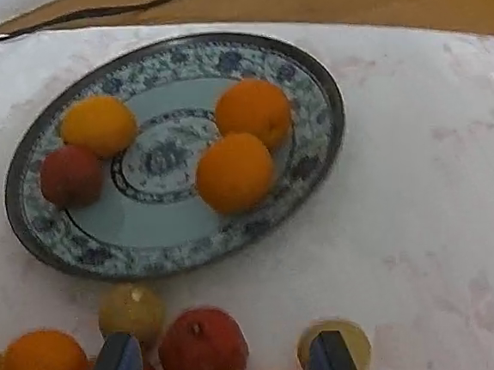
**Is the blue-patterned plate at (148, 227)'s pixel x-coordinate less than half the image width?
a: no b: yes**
b: yes

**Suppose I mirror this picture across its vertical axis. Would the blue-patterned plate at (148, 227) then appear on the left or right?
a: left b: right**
b: right

